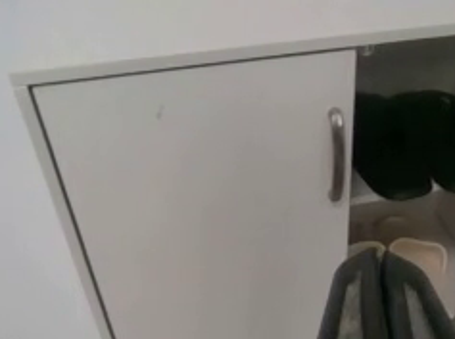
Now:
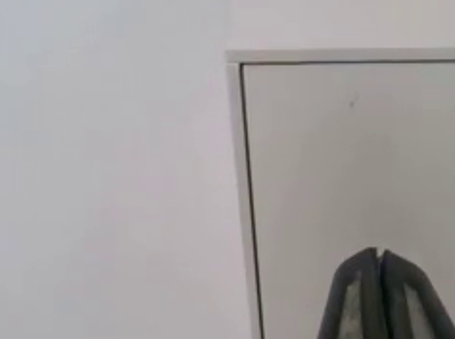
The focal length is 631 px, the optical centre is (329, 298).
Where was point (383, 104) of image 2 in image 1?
[191, 110]
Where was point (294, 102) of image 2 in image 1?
[97, 119]
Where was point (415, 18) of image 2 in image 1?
[211, 20]
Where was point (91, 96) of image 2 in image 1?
out of view
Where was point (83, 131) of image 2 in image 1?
out of view
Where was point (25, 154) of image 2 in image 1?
out of view
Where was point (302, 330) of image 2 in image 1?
out of view
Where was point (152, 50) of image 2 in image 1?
out of view
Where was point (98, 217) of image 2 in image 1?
out of view
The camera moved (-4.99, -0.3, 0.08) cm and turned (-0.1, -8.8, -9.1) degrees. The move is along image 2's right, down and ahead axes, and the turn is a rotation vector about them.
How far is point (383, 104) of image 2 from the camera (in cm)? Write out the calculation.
Match in image 1: (191, 110)
Lens distortion: small
With the camera's turn undone = (191, 110) rotated by (0.1, 8.8, 9.1) degrees = (320, 101)
Shift in x = 320 − 383 = -63 px
Pixels from centre = 320 − 329 = -9 px
Depth = (focal length × move right − pixels from centre × move ahead) ÷ shift = (631 × (-4.99) − (-9) × 0.08) ÷ (-63) = (-3148.69 − (-0.72)) ÷ (-63) = -3147.97 ÷ (-63) = 50.0 cm
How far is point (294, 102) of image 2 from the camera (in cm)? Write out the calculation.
Match in image 1: (97, 119)
Lens distortion: small
With the camera's turn undone = (97, 119) rotated by (0.1, 8.8, 9.1) degrees = (231, 99)
Shift in x = 231 − 294 = -63 px
Pixels from centre = 231 − 329 = -98 px
Depth = (focal length × move right − pixels from centre × move ahead) ÷ shift = (631 × (-4.99) − (-98) × 0.08) ÷ (-63) = (-3148.69 − (-7.84)) ÷ (-63) = -3140.85 ÷ (-63) = 49.9 cm
